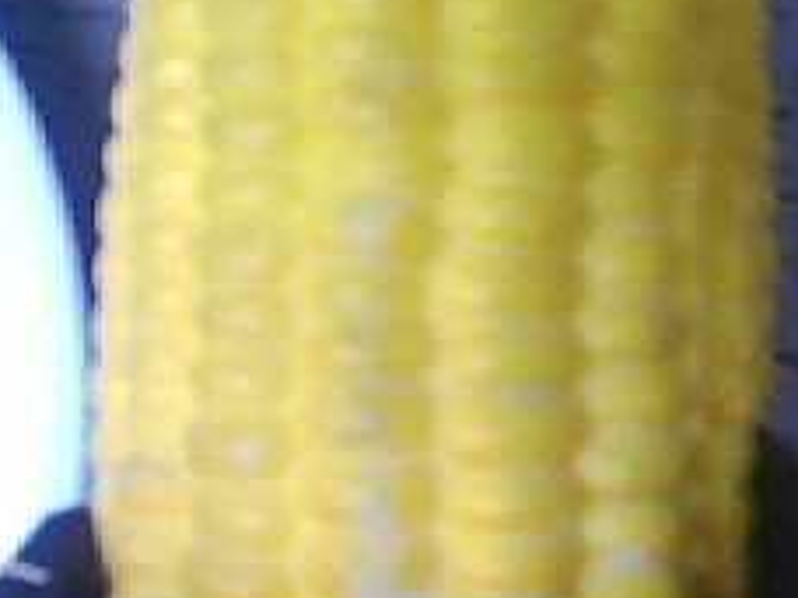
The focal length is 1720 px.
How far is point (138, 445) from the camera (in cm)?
9.8
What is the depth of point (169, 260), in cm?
9.9
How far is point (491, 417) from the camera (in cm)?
9.1
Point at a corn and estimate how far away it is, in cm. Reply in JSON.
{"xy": [435, 260], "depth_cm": 9.2}
